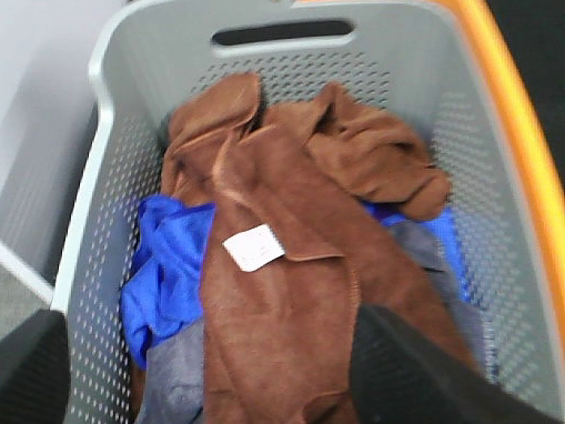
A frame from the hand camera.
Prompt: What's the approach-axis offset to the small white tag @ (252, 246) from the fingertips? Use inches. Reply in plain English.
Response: Ignoring sideways offset, the small white tag @ (252, 246) is ahead of the fingertips along the gripper's axis by 9.2 inches.

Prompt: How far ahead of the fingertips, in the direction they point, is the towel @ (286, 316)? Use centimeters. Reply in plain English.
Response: Only counting the approach direction, the towel @ (286, 316) is forward of the fingertip plane by 20.5 centimeters.

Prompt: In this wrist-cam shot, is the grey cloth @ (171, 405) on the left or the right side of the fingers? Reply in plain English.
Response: From the hand's current position, the grey cloth @ (171, 405) is to the left.

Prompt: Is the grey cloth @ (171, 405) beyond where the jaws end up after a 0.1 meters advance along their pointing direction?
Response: yep

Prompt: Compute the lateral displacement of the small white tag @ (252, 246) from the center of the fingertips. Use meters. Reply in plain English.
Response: Measured left/right from the fingertips, the small white tag @ (252, 246) sits 0.034 meters right.

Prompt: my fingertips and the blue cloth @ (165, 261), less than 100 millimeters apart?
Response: nope

